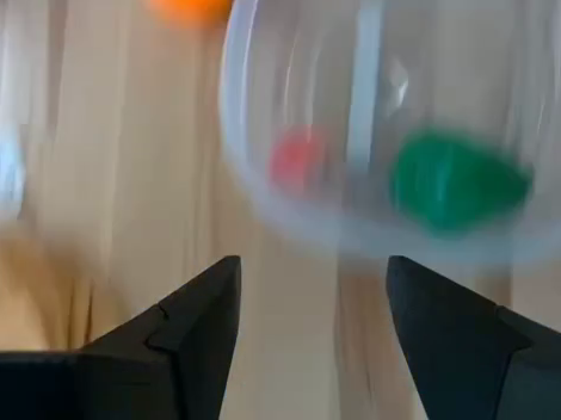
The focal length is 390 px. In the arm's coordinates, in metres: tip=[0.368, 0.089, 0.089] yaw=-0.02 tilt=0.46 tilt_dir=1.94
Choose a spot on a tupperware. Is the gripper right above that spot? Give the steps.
Tupperware: at (426, 122)
Spot straight below the gripper: (341, 259)
Offset right in the picture ~ 0.045 m
Offset up in the picture ~ 0.070 m
Picture right, in the arm's axes = (cos(yaw), sin(yaw)) = (cos(-0.02), sin(-0.02)) = (1.000, -0.020)
Picture up, in the arm's axes = (-sin(yaw), cos(yaw)) = (0.020, 1.000)
Move = offset right * picture right + offset up * picture up = 0.045 * (1.000, -0.020) + 0.070 * (0.020, 1.000) = (0.046, 0.069) m
New position = tip + move = (0.368, 0.089) + (0.046, 0.069) = (0.414, 0.158) m
Length of the move = sqrt(0.046**2 + 0.069**2) = 0.083 m
Lined up (within 0.02 m)? 0.083 >= 0.02, so no
